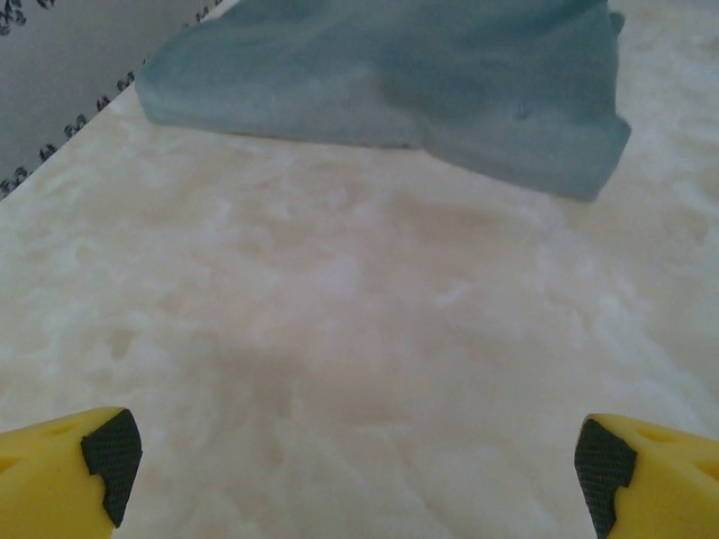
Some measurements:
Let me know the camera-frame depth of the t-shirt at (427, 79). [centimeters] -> Somewhere near 21.0cm.
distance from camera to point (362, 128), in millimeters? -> About 230mm from the camera.
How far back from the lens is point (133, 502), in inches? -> It's roughly 5.6in from the lens.
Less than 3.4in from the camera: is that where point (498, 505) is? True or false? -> False
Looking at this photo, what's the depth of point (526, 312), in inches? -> I'd say 7.0in.
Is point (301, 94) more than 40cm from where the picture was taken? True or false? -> False
